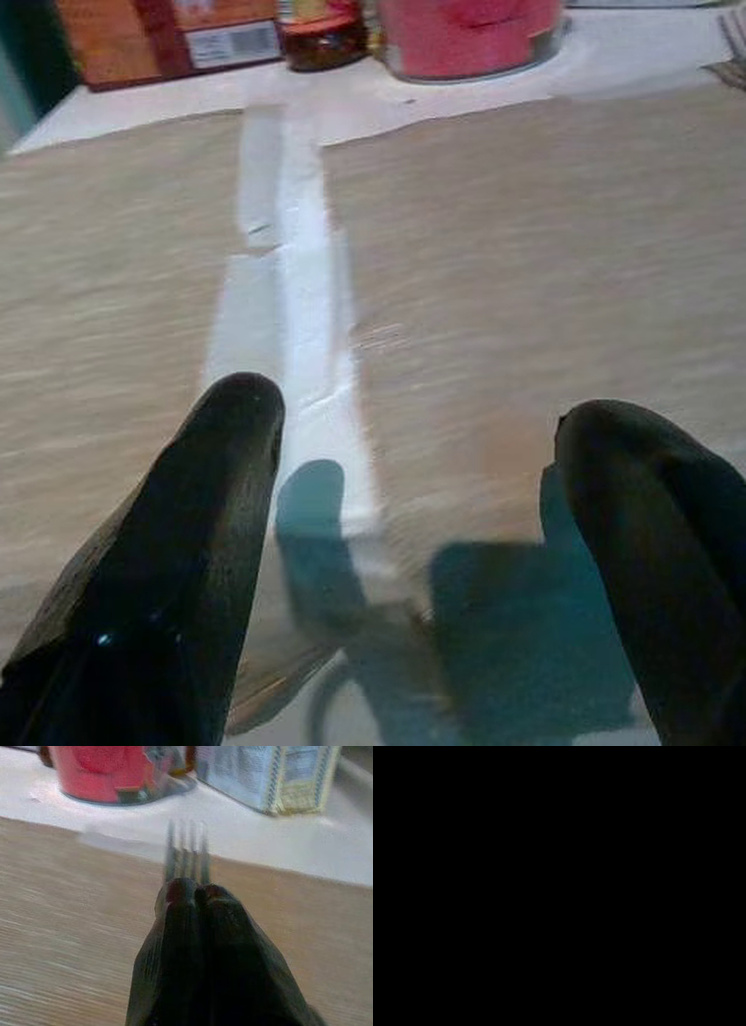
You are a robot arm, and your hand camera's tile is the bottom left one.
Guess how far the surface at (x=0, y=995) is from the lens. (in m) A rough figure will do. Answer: 0.10m.
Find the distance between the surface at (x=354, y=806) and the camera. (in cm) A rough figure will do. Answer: That's 32cm.
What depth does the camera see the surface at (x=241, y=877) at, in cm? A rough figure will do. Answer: Estimated at 18cm.
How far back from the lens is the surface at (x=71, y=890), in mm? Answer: Roughly 147mm from the viewpoint.
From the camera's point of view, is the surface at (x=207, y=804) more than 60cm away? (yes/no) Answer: no
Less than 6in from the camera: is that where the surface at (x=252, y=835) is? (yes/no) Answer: no
